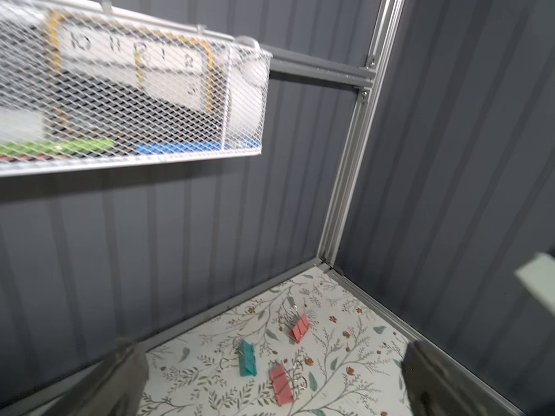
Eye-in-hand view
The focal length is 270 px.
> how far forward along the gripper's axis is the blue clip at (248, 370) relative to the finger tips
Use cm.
About 21.9 cm along the axis.
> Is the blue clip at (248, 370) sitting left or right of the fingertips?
Going by the photo, left.
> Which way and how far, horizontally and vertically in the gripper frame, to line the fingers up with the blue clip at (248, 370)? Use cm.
Move the gripper 3.7 cm to the left and 34.7 cm down.
